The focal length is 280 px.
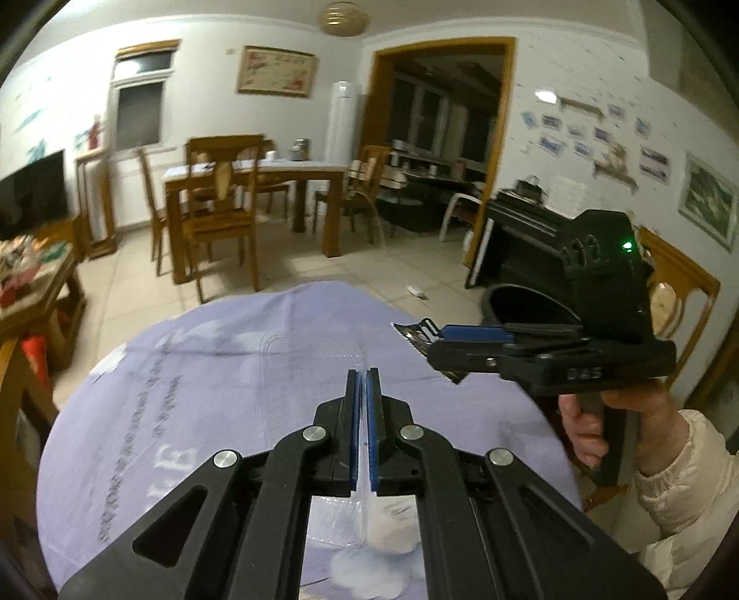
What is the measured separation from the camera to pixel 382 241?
2.848m

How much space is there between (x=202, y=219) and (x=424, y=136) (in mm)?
4115

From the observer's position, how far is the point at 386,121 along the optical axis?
3.385m

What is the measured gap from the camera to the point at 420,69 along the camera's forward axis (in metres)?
2.984

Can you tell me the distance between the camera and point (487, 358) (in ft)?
0.513

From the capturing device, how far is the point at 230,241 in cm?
238.1

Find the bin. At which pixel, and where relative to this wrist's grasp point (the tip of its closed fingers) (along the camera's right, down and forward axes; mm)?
(522,305), offset (341, -43, 417)

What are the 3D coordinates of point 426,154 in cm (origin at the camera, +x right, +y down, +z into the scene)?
(103.0, -256.0, 415.9)

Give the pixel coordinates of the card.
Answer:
(411, 333)

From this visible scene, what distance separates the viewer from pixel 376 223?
3.227 metres

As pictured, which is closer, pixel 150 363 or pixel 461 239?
pixel 150 363

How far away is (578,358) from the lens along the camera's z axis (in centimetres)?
11.0

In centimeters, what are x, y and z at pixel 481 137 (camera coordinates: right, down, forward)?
(216.6, -316.6, 426.6)

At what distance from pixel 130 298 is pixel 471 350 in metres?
2.113

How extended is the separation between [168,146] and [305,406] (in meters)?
3.464

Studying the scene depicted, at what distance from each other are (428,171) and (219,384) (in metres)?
4.068

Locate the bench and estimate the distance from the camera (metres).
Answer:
(185, 393), 0.239 metres

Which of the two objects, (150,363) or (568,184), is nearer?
(150,363)

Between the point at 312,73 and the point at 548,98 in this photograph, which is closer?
the point at 548,98

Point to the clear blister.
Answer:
[314,369]

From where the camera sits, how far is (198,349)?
0.290 m
